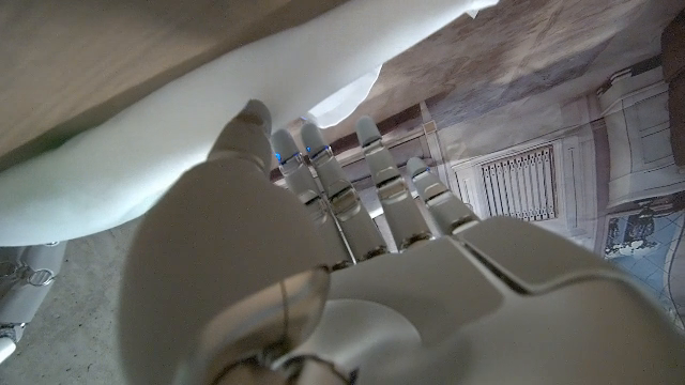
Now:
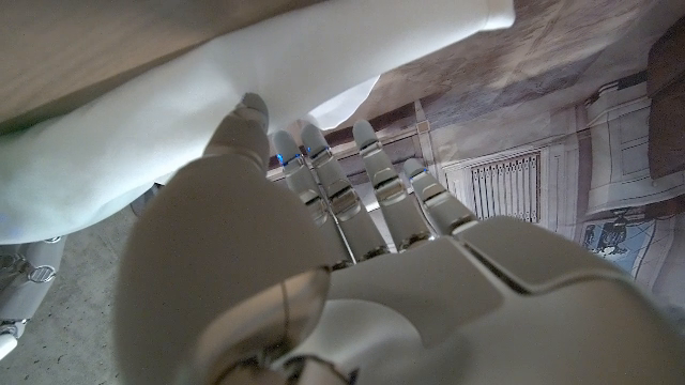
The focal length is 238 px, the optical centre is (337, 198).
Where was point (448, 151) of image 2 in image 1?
[457, 149]
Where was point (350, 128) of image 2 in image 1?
[356, 132]
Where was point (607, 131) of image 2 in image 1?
[623, 119]
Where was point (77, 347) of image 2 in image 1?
[104, 356]
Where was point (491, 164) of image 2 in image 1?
[502, 160]
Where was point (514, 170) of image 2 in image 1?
[526, 165]
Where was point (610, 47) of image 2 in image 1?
[619, 34]
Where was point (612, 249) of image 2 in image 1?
[640, 243]
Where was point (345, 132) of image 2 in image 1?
[352, 137]
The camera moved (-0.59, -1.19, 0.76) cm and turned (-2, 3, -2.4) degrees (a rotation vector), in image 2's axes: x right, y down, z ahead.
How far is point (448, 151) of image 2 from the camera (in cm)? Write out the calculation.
Same point in image 1: (457, 149)
Lens distortion: small
With the camera's turn undone = (457, 149) rotated by (2, -3, 2.4) degrees = (445, 146)
Disparity in y = 146 - 151 = -5 px, too small to triangulate
Depth ≈ 57.9 cm
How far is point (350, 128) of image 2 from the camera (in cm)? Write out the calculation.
Same point in image 1: (356, 132)
Lens distortion: small
With the camera's turn undone = (356, 132) rotated by (2, -3, 2.4) degrees = (347, 124)
Disparity in y = 124 - 128 = -4 px, too small to triangulate
Depth ≈ 63.1 cm
